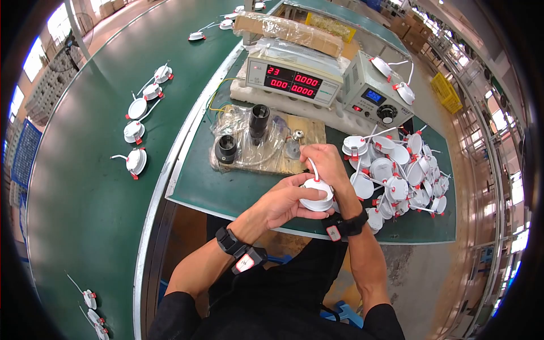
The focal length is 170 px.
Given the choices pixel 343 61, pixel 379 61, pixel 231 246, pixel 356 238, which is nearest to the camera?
pixel 231 246

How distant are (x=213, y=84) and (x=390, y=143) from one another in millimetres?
553

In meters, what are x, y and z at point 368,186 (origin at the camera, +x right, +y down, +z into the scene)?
(0.250, 0.048, 0.391)

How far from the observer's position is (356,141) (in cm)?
41.0

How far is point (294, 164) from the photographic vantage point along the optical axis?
40.0 centimetres

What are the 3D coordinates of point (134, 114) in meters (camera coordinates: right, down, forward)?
(-0.437, -0.169, 0.411)

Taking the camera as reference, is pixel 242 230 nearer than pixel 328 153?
Yes

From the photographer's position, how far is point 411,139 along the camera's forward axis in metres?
0.41

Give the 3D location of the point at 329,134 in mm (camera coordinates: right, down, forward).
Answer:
(164, -91, 458)

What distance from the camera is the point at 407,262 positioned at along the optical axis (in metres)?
1.19

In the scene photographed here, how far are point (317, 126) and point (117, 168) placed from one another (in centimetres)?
59.6

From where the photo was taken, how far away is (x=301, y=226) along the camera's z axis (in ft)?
1.19

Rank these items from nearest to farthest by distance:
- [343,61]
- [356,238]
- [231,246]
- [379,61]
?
[231,246] < [356,238] < [379,61] < [343,61]

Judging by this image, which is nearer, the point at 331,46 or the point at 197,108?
the point at 331,46

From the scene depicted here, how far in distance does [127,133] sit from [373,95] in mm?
695

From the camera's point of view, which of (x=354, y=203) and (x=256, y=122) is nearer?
(x=354, y=203)

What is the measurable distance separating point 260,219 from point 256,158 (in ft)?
0.48

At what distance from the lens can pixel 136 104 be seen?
41.5 centimetres

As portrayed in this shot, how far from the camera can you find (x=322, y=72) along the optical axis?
1.060ft

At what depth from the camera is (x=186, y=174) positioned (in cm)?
37.5

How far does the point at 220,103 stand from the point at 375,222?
1.716 ft

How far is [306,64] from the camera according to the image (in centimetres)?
32.6

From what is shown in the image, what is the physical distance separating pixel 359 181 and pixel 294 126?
0.710 ft
